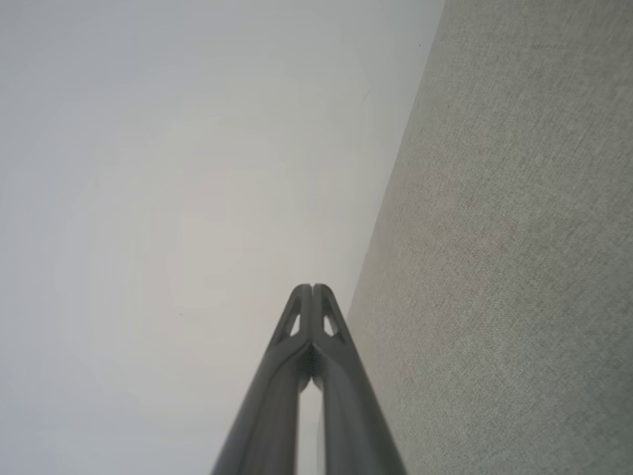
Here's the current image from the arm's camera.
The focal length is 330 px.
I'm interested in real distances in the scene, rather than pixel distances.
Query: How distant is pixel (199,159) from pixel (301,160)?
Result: 15.6 centimetres
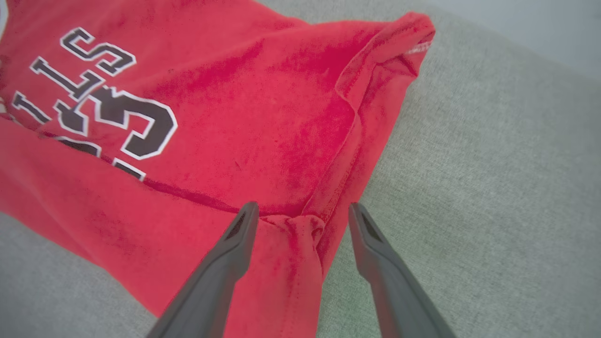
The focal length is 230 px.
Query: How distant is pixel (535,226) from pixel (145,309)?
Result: 26.2 centimetres
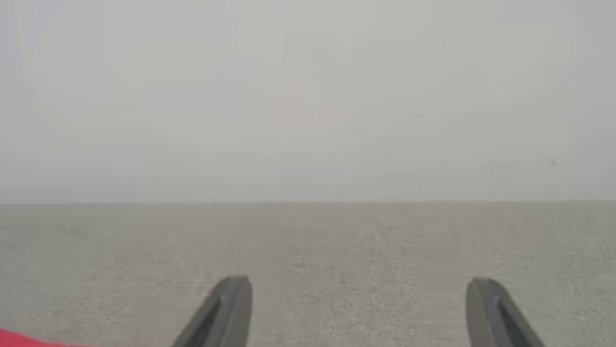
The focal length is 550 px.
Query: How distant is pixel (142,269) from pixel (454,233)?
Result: 21.8 centimetres
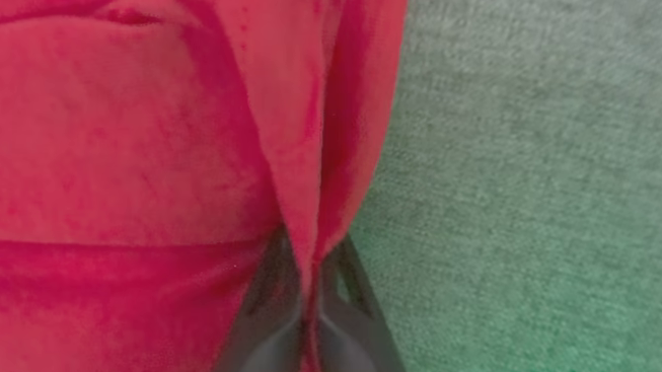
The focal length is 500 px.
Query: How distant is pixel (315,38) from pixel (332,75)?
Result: 0.7 centimetres
